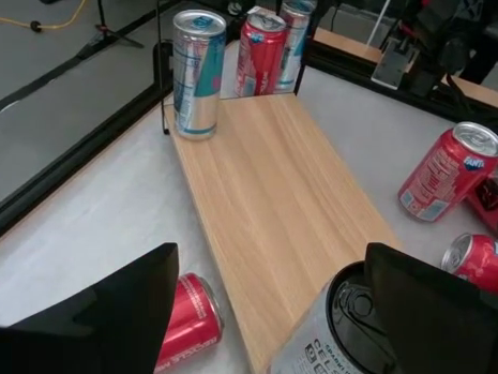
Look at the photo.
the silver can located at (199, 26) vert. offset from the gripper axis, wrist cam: 96 millimetres up
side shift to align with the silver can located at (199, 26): 48 millimetres left
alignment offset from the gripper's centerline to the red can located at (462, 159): 230 millimetres right, 33 millimetres down
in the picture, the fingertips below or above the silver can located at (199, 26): below
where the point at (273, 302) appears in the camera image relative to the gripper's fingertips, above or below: below
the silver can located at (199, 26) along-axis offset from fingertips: 274 millimetres
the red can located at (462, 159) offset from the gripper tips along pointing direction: 265 millimetres
